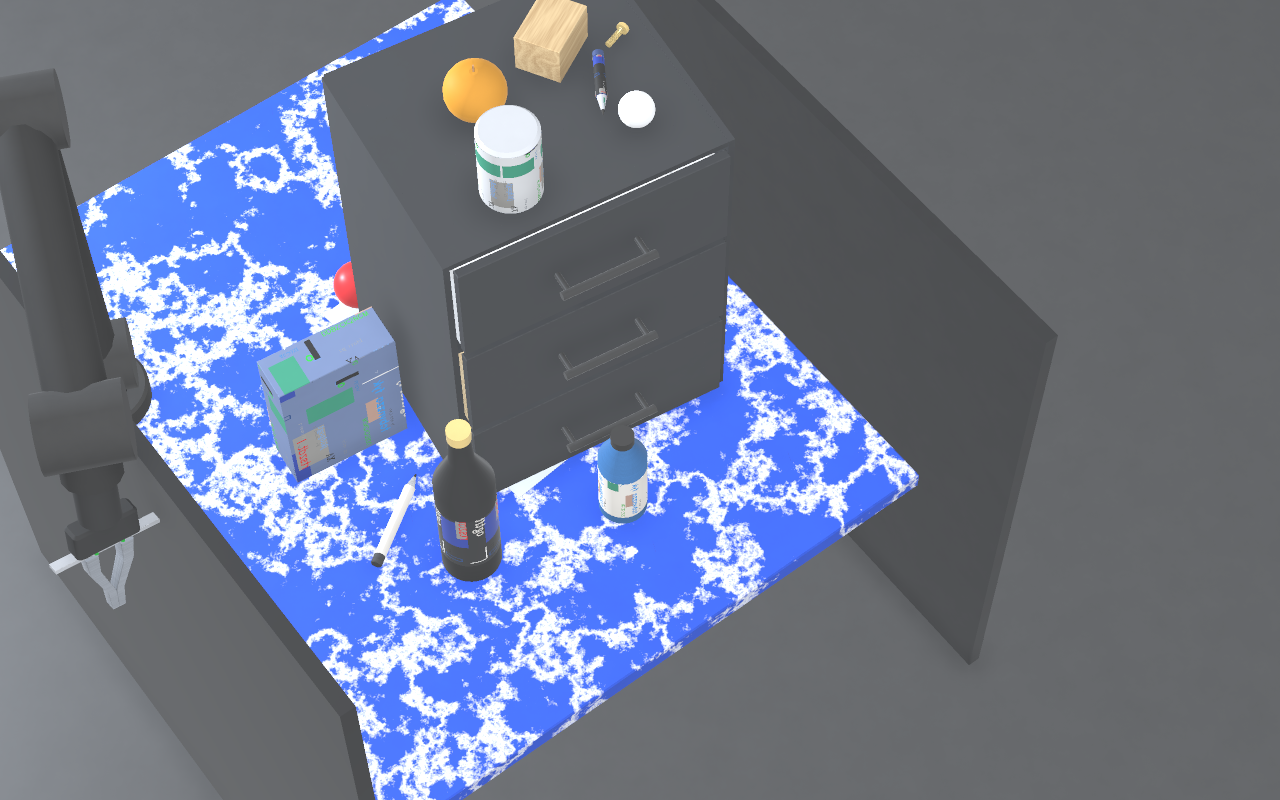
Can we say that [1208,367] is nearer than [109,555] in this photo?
No

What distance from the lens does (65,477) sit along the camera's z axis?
284.6 centimetres

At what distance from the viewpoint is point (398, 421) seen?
3358 mm

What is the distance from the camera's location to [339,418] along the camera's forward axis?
3.275 metres

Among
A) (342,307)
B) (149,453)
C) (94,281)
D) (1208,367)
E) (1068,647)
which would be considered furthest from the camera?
(1208,367)

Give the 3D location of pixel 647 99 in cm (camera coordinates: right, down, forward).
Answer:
(0.9, -34.2, 296.9)

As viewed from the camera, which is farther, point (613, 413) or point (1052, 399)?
point (1052, 399)

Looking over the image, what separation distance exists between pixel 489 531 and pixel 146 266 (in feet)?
2.239

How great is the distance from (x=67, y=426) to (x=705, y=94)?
1.258m

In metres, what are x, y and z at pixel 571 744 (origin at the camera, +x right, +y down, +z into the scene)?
(-0.104, 0.525, 3.969)

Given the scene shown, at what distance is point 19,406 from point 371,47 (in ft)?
2.377

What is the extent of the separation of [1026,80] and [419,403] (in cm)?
174.1

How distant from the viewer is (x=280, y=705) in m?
3.009

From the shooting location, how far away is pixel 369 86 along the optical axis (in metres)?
3.029

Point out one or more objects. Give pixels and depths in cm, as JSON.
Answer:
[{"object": "can", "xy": [509, 158], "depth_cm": 284.1}, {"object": "bolt", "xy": [618, 33], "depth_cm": 305.8}]

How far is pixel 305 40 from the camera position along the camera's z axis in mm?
4710

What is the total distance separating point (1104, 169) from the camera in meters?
4.555

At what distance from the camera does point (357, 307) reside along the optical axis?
3460 mm
